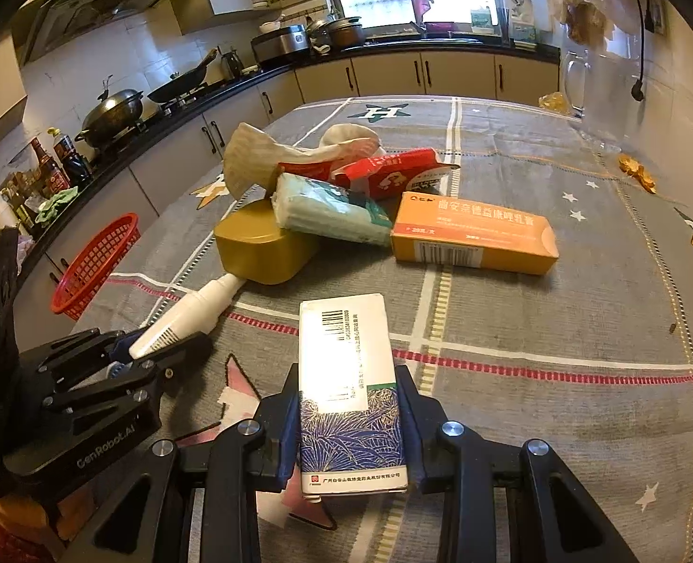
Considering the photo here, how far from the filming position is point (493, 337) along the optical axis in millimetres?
139

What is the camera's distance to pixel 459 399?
12.2 cm

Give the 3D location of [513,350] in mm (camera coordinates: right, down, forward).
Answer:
(87, 35, 131)

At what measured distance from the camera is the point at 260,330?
0.17 metres

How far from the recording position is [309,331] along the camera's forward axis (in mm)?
110

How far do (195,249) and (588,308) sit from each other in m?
0.32

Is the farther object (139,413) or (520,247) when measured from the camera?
(520,247)

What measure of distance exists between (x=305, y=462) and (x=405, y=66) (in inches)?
63.14

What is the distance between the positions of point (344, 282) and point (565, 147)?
1.141 feet

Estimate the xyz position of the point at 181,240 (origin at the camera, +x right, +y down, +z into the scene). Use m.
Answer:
(-0.173, -0.045, 0.269)

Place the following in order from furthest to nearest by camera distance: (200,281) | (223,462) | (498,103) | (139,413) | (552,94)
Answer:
(552,94)
(498,103)
(200,281)
(139,413)
(223,462)

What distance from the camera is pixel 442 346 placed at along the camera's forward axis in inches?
5.63

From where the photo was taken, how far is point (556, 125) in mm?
323

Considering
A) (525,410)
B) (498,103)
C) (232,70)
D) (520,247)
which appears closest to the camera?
(525,410)

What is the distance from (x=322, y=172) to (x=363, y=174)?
3.3cm

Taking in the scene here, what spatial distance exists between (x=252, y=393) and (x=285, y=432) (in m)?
0.08

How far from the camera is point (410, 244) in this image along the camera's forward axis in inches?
6.88

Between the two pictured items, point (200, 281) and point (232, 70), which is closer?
point (200, 281)

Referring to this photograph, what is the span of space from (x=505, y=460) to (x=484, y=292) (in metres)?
0.11

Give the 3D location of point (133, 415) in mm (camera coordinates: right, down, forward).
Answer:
(-86, 53, 85)

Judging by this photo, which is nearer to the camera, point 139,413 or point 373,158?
point 139,413

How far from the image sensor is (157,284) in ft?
0.74

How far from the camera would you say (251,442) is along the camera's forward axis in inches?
2.67
